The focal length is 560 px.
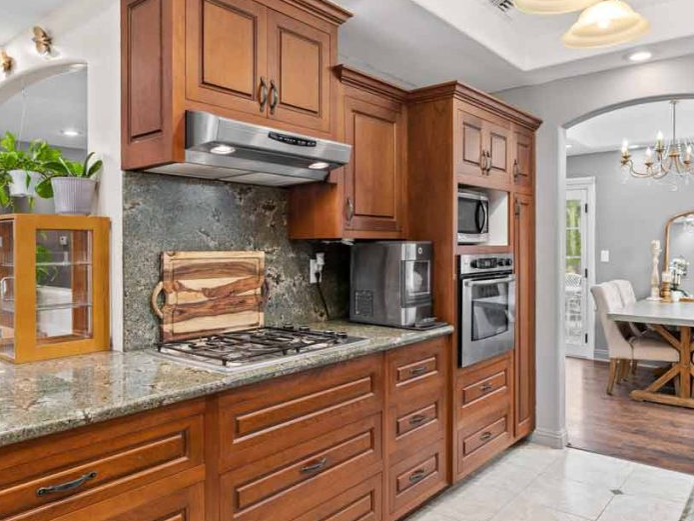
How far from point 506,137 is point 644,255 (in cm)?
384

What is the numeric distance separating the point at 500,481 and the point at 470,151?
72.0 inches

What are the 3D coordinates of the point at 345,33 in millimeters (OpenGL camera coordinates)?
(-11, 1139, -2802)

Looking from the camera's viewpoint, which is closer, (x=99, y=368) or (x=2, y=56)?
(x=99, y=368)

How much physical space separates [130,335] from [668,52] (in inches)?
125

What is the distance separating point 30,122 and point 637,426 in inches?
217

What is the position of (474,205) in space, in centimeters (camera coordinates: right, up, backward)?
(72, 31, -317)

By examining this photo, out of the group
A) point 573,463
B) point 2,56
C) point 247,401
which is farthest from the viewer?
point 573,463

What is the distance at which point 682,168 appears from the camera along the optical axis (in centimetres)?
599

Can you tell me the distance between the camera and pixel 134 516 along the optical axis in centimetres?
152

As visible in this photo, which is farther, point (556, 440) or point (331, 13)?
point (556, 440)

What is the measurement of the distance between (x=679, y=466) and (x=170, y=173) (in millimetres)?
3302

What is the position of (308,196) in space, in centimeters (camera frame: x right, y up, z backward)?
(-19, 31, -275)

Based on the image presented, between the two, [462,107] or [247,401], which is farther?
[462,107]

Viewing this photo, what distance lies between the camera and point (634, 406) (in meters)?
4.61

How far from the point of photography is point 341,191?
8.69 ft

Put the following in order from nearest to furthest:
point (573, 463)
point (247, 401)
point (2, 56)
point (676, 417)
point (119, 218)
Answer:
point (247, 401) < point (119, 218) < point (2, 56) < point (573, 463) < point (676, 417)

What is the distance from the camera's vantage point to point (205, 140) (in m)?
1.85

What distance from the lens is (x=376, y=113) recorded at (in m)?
2.86

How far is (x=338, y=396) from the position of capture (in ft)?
7.17

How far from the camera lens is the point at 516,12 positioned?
3.09 meters

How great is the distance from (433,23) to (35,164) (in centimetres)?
189

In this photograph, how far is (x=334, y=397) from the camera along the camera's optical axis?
2.16 metres
